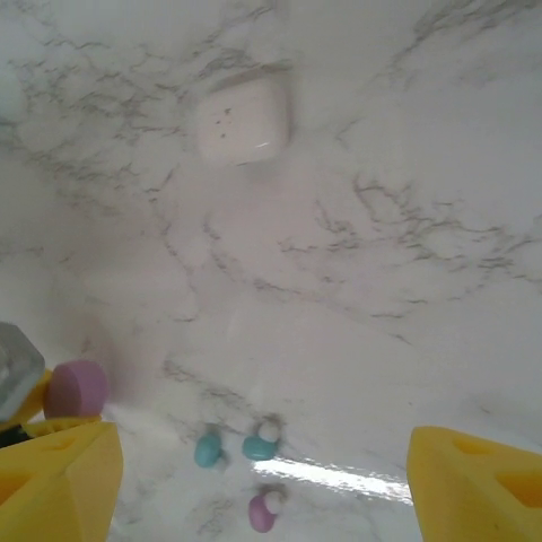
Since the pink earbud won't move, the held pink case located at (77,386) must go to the right in the image to meet it.
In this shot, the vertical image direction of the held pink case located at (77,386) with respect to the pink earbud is up.
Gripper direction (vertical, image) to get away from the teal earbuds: up.
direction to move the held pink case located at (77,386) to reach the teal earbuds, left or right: right
